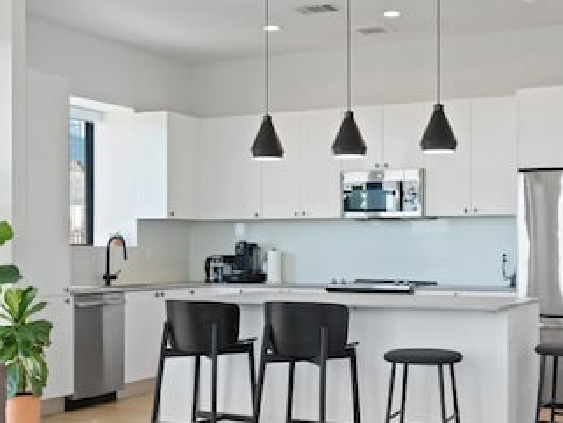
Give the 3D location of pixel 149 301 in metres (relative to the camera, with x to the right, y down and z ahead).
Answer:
(-1.10, 0.75, 7.58)

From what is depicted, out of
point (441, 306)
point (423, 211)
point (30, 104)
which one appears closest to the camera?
point (441, 306)

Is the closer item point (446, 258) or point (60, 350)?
point (60, 350)

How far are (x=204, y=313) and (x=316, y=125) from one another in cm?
322

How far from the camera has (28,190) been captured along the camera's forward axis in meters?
6.32

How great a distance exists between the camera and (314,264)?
27.7 feet

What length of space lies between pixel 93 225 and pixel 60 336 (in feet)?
6.22

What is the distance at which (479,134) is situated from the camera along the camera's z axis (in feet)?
24.3

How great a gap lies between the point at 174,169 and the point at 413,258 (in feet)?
7.53

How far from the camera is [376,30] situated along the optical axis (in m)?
7.67

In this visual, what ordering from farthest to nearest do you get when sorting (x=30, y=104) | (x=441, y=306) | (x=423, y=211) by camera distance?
(x=423, y=211) → (x=30, y=104) → (x=441, y=306)

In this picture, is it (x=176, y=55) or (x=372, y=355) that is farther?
(x=176, y=55)

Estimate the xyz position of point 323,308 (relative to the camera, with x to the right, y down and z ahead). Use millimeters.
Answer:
(234, 536, 4988)

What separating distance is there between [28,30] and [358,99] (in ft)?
9.69

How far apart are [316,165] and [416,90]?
1.12 metres

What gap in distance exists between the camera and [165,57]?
8704mm

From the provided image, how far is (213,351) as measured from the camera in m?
5.23

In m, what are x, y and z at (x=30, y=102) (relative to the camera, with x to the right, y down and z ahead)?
(-1.75, -0.76, 6.38)

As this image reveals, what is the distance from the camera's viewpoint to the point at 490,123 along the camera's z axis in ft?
24.1

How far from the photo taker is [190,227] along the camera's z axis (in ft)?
29.6

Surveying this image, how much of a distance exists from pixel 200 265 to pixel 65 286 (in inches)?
98.6

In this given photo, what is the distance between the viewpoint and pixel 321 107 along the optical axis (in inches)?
333

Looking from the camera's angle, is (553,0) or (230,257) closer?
(553,0)
